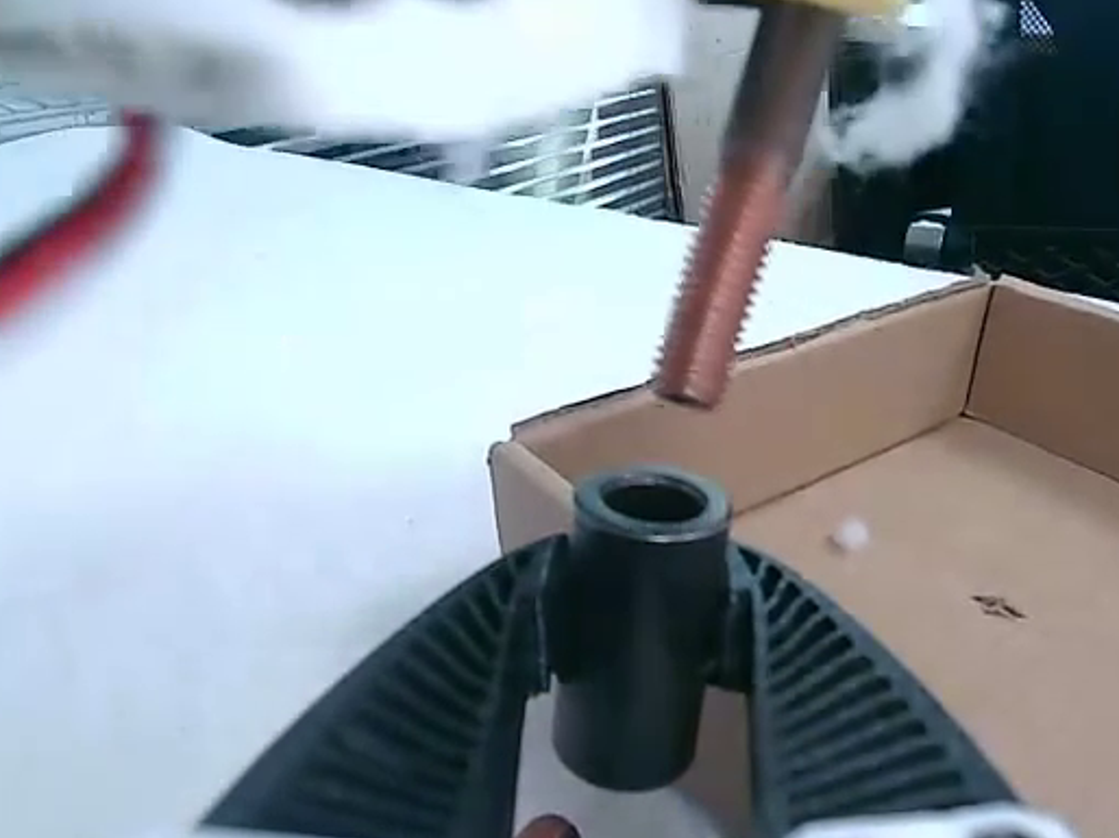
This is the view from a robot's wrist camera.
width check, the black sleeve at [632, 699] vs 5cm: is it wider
no
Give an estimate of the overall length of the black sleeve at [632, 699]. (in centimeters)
4.0cm
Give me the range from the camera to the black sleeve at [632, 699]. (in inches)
4.6in
